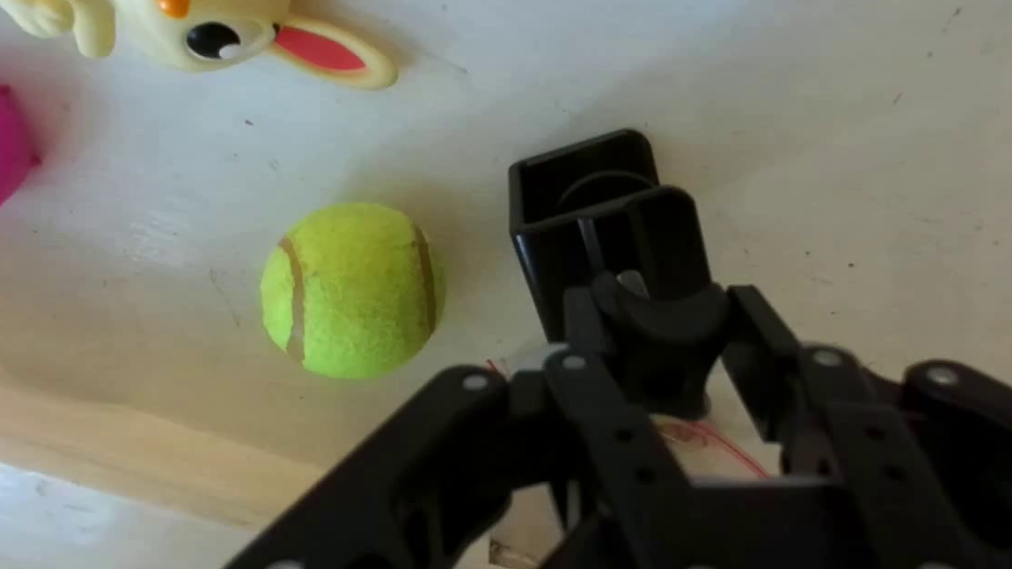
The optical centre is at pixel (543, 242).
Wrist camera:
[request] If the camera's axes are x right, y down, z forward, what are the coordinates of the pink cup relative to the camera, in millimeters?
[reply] (-177, -31, 223)
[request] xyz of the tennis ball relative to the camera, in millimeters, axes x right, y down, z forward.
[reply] (-60, 14, 210)
